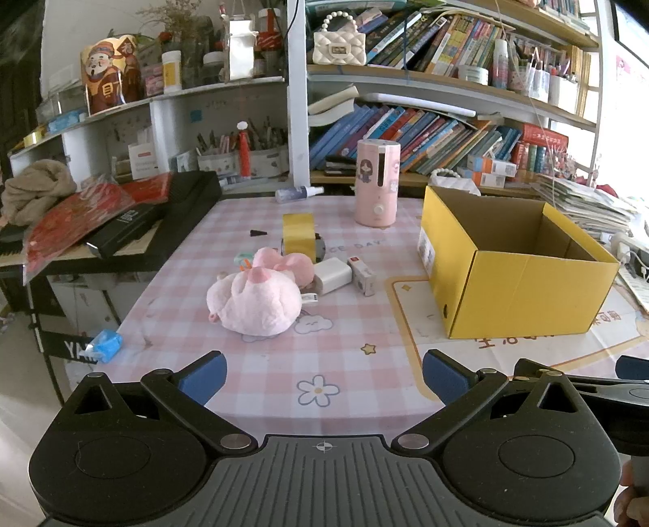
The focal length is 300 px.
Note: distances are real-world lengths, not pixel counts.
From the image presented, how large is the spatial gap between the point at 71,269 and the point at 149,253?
0.228 meters

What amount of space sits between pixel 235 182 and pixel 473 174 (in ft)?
2.180

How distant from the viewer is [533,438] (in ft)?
0.168

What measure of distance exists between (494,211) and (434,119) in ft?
1.353

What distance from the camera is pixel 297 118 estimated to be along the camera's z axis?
63.0 cm

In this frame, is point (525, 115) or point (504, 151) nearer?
point (504, 151)

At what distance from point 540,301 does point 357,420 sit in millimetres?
245

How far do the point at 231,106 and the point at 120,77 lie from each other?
39.5 cm

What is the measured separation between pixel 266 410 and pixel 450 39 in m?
0.907

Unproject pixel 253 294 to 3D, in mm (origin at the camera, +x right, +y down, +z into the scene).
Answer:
(-71, 14, 290)

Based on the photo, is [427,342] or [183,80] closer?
[427,342]

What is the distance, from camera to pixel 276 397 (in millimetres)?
268

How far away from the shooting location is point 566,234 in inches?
14.36

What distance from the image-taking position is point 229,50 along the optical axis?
0.487m

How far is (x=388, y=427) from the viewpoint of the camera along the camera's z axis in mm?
241

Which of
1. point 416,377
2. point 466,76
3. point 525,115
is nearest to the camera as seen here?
point 416,377

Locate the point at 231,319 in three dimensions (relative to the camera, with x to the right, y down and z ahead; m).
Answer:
(-0.101, 0.042, 0.310)

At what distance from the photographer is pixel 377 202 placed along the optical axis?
0.549 metres

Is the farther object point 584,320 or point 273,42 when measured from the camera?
point 273,42

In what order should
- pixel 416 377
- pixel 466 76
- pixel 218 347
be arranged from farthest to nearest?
pixel 466 76
pixel 218 347
pixel 416 377

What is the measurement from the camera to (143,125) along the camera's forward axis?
0.851 meters

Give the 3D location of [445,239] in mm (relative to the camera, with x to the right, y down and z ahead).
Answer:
(149, -50, 354)

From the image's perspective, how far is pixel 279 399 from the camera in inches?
10.48
